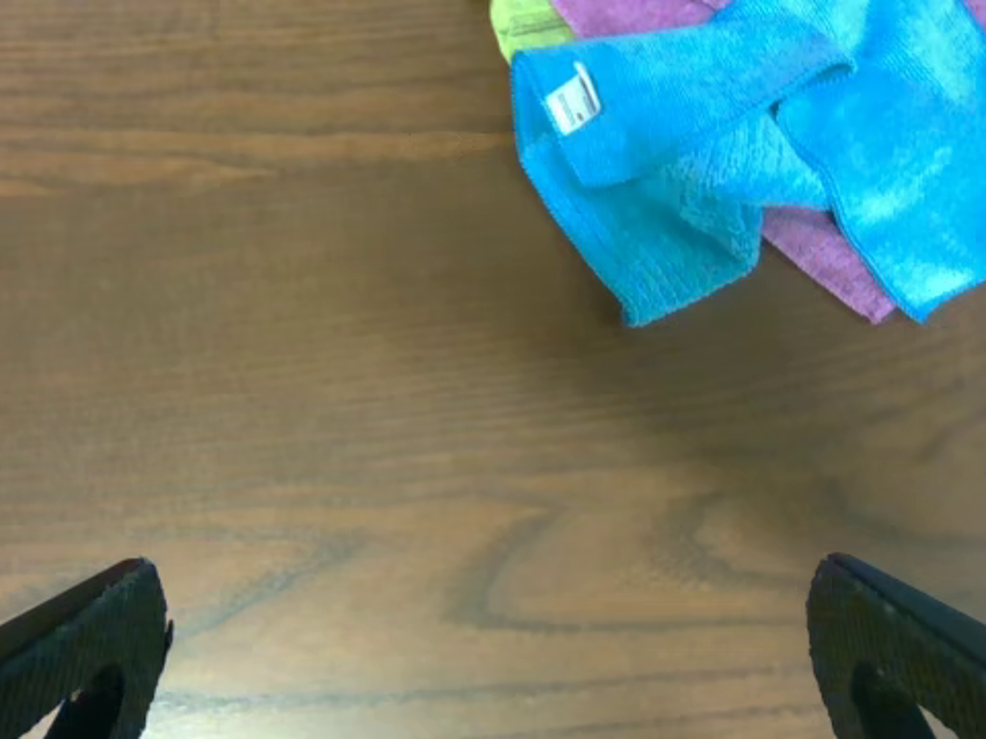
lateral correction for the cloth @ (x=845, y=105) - Right
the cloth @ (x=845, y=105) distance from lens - 332 millimetres
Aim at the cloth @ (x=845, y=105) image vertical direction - Up
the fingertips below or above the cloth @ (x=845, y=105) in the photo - Below
